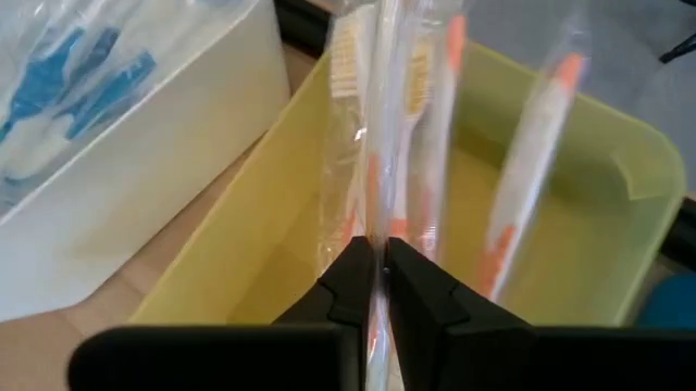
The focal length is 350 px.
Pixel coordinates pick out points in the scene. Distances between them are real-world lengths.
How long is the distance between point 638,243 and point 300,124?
0.120 metres

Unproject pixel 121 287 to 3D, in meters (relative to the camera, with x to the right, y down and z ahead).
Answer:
(-0.117, 0.049, 0.182)

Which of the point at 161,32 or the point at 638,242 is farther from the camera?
the point at 161,32

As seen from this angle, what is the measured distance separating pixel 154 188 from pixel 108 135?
0.144ft

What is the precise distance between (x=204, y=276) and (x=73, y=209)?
53mm

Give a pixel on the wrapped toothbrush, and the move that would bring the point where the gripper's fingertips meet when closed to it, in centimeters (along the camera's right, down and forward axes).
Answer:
[380,235], offset (0.0, -0.5, 0.3)

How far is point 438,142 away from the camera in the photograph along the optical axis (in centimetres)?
12.1

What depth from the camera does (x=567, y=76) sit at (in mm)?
114

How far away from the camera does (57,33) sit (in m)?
0.139

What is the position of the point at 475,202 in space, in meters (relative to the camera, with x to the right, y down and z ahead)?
(0.065, 0.004, 0.177)

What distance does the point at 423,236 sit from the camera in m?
0.122

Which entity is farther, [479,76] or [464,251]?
[464,251]

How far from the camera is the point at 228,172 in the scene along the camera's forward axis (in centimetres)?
19.3

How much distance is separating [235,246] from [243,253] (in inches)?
0.40

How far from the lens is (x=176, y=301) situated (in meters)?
0.124

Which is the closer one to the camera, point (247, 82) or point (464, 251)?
point (247, 82)

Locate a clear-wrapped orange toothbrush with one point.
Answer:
(383, 129)

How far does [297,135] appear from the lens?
0.136 metres

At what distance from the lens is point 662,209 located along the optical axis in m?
0.110
